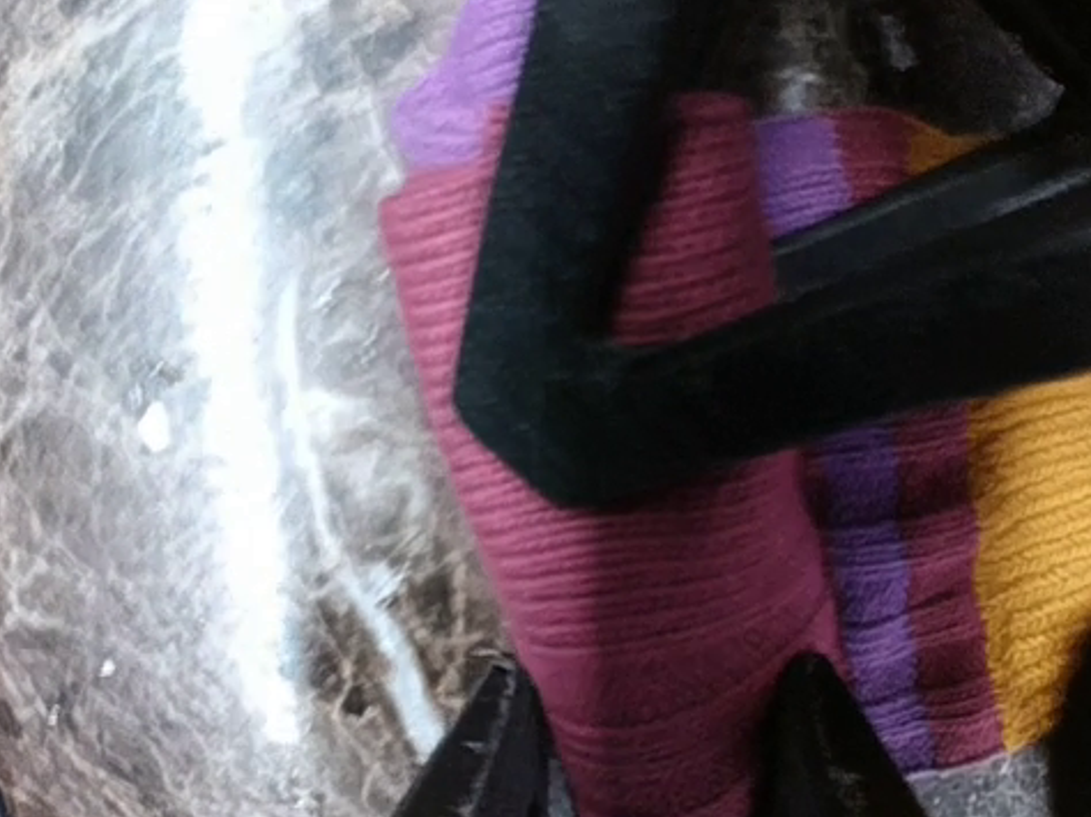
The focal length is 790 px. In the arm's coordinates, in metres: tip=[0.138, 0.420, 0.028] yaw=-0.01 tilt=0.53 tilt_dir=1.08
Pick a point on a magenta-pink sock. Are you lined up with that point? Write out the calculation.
Magenta-pink sock: pixel (673, 558)
Spot straight below the gripper: (659, 701)
Error right in the image ~ 0.000 m
Error up in the image ~ 0.019 m
Image right, in the arm's axes = (cos(yaw), sin(yaw)) = (cos(-0.01), sin(-0.01)) = (1.000, -0.010)
Image up, in the arm's axes = (-sin(yaw), cos(yaw)) = (0.010, 1.000)
Move = error right * image right + error up * image up = 0.000 * (1.000, -0.010) + 0.019 * (0.010, 1.000) = (0.000, 0.019) m
Target = tip + move = (0.138, 0.420) + (0.000, 0.019) = (0.138, 0.439) m
Distance to move = sqrt(0.000**2 + 0.019**2) = 0.019 m
Lined up (within 0.02 m)? 0.019 < 0.02, so yes
